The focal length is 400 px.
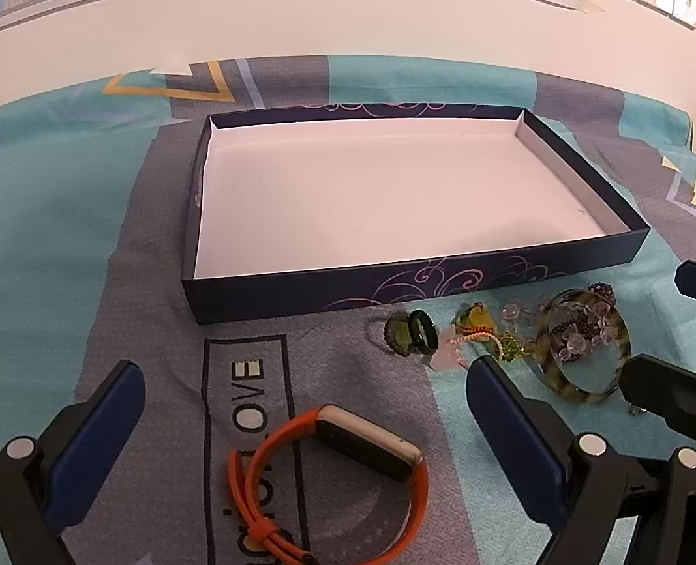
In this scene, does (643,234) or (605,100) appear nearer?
(643,234)

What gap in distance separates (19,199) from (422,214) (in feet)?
1.087

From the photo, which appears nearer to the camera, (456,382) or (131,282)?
(456,382)

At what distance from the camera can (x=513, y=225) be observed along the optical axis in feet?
0.861

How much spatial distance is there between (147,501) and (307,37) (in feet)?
1.356

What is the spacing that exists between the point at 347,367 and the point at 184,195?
6.68 inches

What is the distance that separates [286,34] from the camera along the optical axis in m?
0.351

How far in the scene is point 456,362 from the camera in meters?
0.186

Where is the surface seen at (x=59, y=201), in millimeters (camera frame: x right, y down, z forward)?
(-229, -61, 255)

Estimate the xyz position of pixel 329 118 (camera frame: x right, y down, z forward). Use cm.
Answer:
(-1.3, -13.6, 31.4)

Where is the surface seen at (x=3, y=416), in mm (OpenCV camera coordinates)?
(-169, 73, 138)

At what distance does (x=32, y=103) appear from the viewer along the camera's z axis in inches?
12.42

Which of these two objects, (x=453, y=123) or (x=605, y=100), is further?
(x=605, y=100)

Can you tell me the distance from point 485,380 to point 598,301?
13.4cm

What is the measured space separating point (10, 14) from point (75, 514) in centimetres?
50.1

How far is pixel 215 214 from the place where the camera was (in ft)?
0.813

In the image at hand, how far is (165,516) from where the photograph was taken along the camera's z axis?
0.412 feet

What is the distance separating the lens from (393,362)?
0.187m

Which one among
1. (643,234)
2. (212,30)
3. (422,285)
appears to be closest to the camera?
(422,285)

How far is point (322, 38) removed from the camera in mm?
360

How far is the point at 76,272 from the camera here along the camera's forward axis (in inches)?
8.14

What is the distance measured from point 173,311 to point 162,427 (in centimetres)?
6.5

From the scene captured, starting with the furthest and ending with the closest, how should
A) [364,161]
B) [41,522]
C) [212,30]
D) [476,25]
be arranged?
1. [476,25]
2. [212,30]
3. [364,161]
4. [41,522]
